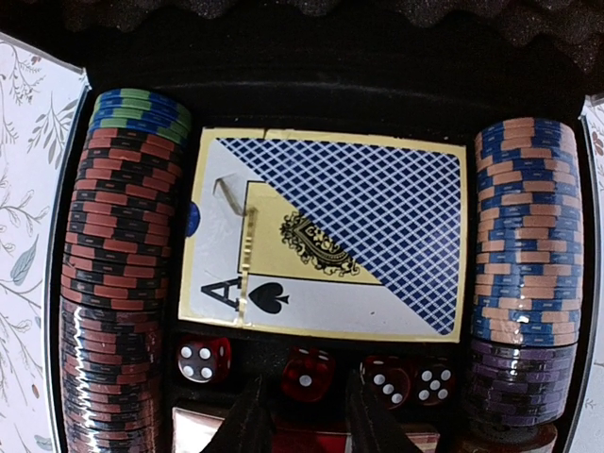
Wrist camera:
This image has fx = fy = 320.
Q: how far are the fingertips from the red die located at [309, 370]?

roughly 0.7 centimetres

